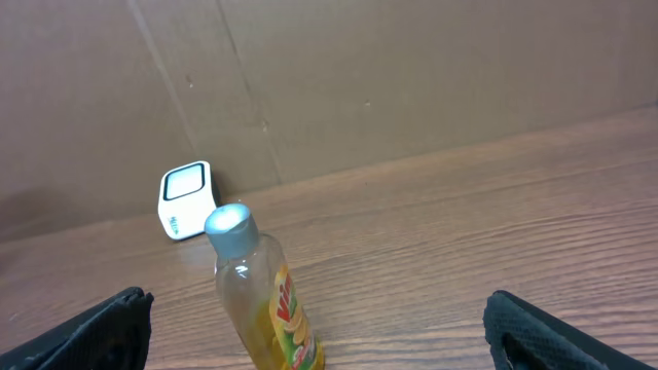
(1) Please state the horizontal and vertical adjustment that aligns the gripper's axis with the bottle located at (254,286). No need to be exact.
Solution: left 5 cm, down 8 cm
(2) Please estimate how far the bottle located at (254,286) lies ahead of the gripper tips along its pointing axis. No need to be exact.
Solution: 10 cm
